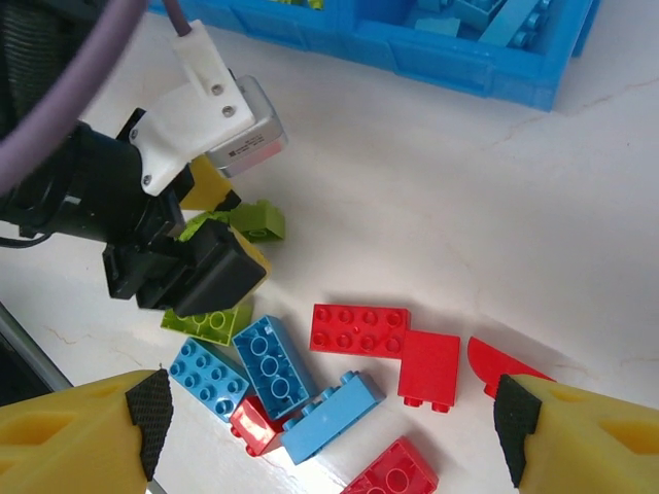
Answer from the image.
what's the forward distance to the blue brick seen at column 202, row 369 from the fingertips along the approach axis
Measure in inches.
5.9 in along the approach axis.
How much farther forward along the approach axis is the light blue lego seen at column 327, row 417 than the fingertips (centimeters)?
10.0 cm in the pointing direction.
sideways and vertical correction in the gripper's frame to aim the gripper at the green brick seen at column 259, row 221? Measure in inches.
Go 2.1 in to the left and 1.7 in down.
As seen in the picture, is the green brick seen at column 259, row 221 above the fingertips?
Yes.
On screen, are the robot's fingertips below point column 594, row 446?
No.
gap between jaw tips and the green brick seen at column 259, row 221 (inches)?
8.4 in.
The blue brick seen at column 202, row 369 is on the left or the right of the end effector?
Hmm, left.
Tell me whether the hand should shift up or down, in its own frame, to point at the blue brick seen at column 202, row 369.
In the end effector's frame, pointing straight at the blue brick seen at column 202, row 369 requires the gripper to move down.
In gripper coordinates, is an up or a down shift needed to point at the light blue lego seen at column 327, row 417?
It's down in the gripper's frame.
